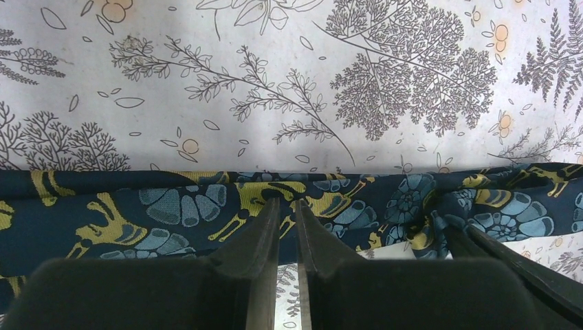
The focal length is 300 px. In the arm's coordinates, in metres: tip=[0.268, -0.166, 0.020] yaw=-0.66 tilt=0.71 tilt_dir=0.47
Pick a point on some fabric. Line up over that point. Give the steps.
Fabric: at (88, 214)
Spot straight below the gripper: (287, 204)
Error right in the image ≈ -0.088 m
Error up in the image ≈ 0.005 m, after correcting for the viewing angle (in raw pixels, the point is below the landing spot)
Image right, in the arm's axes = (cos(yaw), sin(yaw)) = (cos(-0.66), sin(-0.66)) = (0.790, -0.613)
Image up, in the arm's axes = (-sin(yaw), cos(yaw)) = (0.613, 0.790)
Move = error right × image right + error up × image up = -0.088 × (0.790, -0.613) + 0.005 × (0.613, 0.790) = (-0.066, 0.058) m
Goal = tip + move = (0.268, -0.166) + (-0.066, 0.058) = (0.202, -0.108) m
Length of the move = √((-0.066)² + 0.058²) = 0.088 m
Lined up before moving (within 0.02 m)? 0.088 ≥ 0.02, so no
